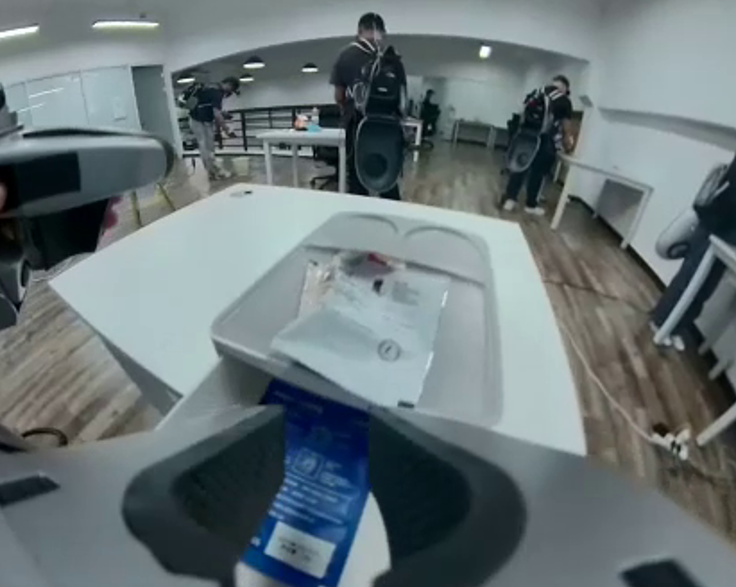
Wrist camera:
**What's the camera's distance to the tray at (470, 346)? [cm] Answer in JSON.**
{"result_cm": 18.3}

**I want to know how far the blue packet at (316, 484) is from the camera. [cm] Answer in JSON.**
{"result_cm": 15.8}

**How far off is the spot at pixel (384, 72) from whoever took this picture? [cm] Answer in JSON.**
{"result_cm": 124.5}

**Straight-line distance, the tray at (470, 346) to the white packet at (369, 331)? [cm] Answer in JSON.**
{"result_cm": 7.1}

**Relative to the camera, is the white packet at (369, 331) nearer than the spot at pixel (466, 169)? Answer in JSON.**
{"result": true}

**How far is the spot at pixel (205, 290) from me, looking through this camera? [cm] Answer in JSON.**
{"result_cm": 33.3}

